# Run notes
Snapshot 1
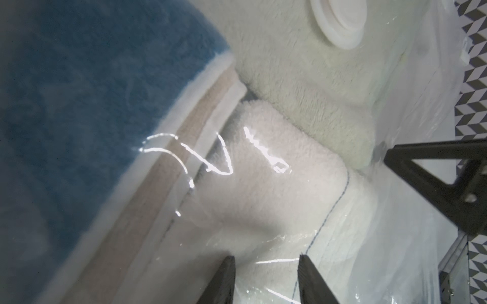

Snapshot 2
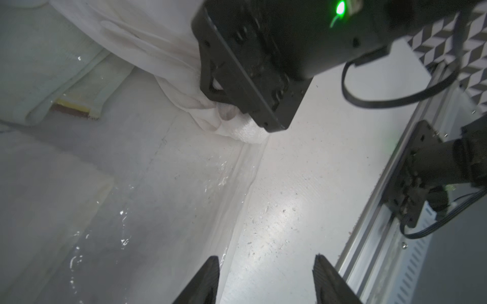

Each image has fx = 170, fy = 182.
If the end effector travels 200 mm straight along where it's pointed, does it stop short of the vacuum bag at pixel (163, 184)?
no

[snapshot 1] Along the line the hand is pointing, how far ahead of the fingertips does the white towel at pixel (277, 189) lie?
20 mm

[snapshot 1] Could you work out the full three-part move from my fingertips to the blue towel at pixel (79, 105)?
left by 53 mm, up by 78 mm, back by 9 mm

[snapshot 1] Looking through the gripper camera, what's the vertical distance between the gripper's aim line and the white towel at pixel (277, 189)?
up by 26 mm

